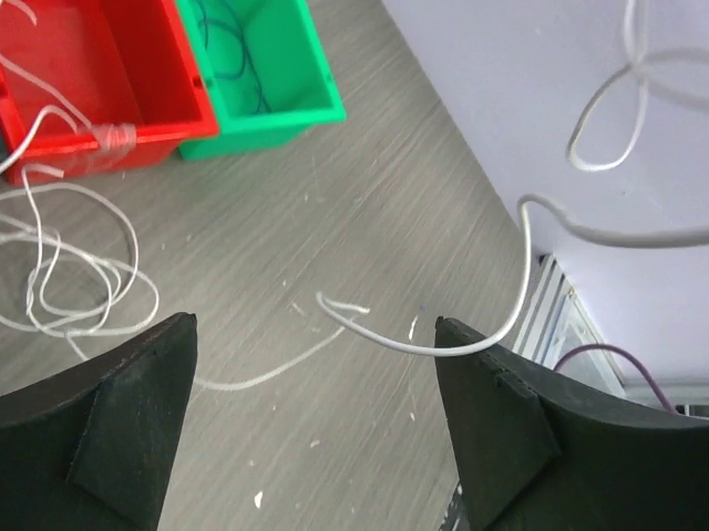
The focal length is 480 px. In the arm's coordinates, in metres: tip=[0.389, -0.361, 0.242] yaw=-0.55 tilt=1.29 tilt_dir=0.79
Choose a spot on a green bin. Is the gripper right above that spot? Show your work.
Green bin: at (268, 82)
Where the gripper would land: (114, 382)
Offset right in the image ≈ 0.088 m
Offset up in the image ≈ 0.266 m
Image right, in the arm's axes = (cos(yaw), sin(yaw)) = (cos(-0.55), sin(-0.55)) = (0.853, -0.523)
Image up, in the arm's axes = (-sin(yaw), cos(yaw)) = (0.523, 0.853)
Move = offset right × image right + offset up × image up = 0.088 × (0.853, -0.523) + 0.266 × (0.523, 0.853) = (0.214, 0.181) m
Goal = tip + move = (0.389, -0.361) + (0.214, 0.181) = (0.603, -0.180) m
Distance to move = √(0.214² + 0.181²) = 0.280 m
Lined up (within 0.02 m)? 0.280 ≥ 0.02, so no
